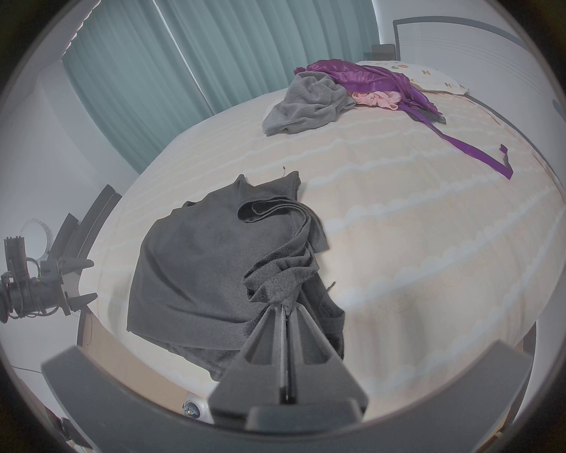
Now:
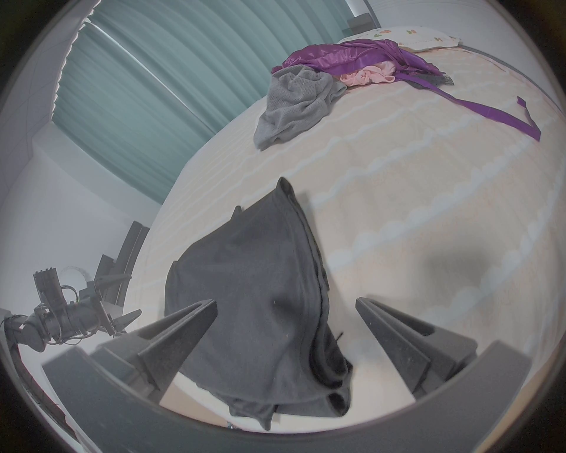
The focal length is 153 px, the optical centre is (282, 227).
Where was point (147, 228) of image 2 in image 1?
[119, 195]
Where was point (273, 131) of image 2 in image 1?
[285, 120]
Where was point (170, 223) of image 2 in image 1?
[153, 188]
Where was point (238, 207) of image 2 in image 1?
[241, 175]
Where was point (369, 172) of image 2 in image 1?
[363, 169]
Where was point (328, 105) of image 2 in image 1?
[336, 113]
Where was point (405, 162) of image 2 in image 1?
[392, 168]
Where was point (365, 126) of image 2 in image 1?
[365, 137]
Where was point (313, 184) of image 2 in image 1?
[315, 169]
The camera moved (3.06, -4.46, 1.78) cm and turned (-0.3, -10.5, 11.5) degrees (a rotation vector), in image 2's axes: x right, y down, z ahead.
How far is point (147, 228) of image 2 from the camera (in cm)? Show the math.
Match in image 1: (119, 195)
Lens distortion: too large to triangulate
Depth by eye: about 183.1 cm
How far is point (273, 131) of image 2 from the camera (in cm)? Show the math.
Match in image 1: (285, 120)
Lens distortion: too large to triangulate
Depth by eye: about 27.3 cm
